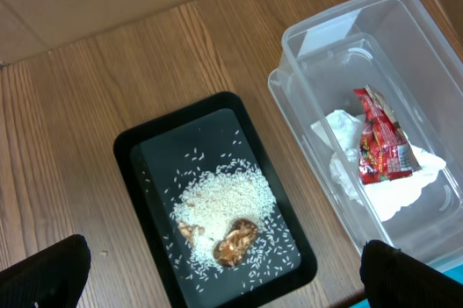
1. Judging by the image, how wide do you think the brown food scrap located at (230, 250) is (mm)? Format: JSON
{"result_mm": 33}
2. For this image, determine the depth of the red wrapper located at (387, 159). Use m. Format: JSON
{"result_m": 0.359}
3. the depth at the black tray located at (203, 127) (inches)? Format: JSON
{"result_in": 16.6}
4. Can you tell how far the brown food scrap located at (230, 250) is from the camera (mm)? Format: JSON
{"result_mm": 380}
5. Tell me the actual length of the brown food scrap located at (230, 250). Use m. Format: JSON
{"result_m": 0.069}
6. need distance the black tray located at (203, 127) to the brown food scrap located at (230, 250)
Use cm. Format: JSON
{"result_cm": 17.7}
